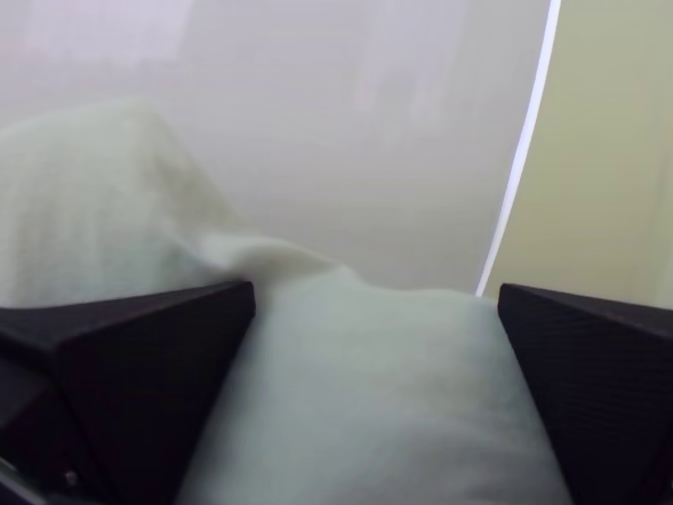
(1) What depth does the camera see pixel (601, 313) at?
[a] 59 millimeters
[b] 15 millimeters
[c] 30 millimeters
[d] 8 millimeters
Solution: a
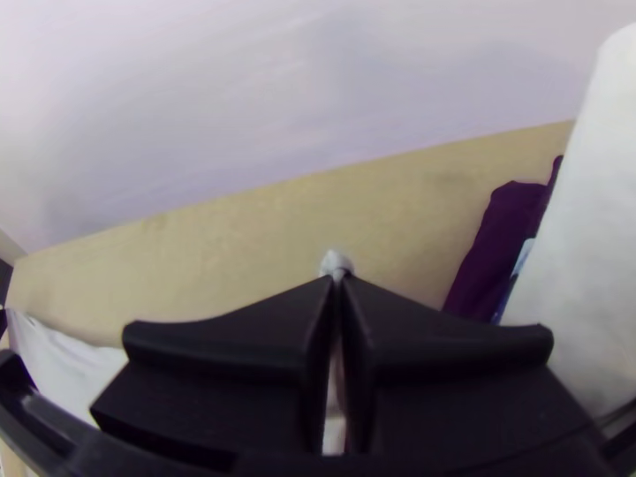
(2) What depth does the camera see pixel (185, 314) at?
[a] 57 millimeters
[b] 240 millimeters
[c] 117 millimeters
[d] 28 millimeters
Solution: b
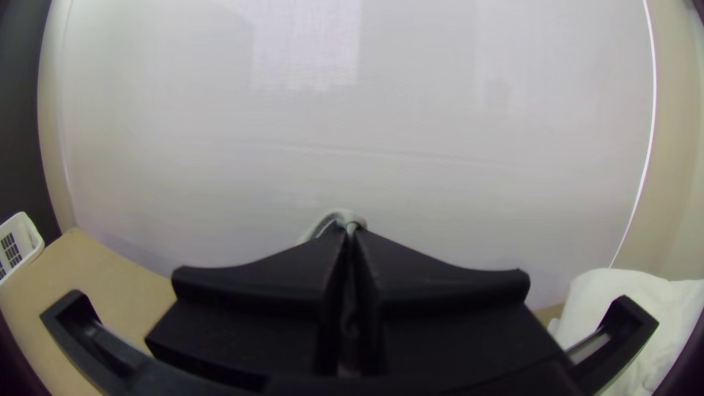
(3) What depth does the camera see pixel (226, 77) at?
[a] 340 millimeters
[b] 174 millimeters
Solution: a
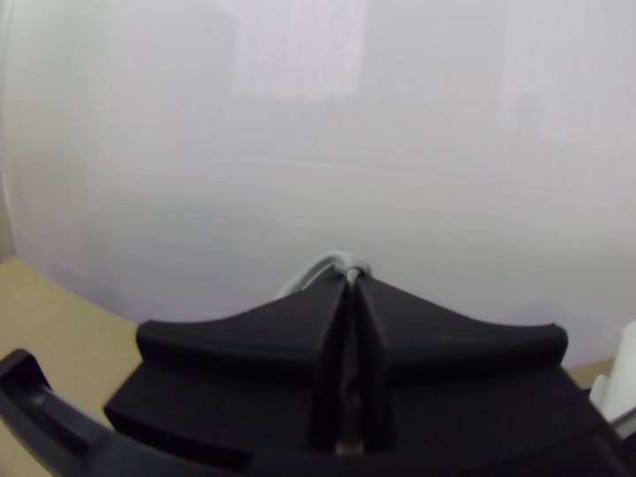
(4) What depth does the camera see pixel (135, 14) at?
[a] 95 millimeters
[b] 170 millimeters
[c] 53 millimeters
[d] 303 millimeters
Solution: d
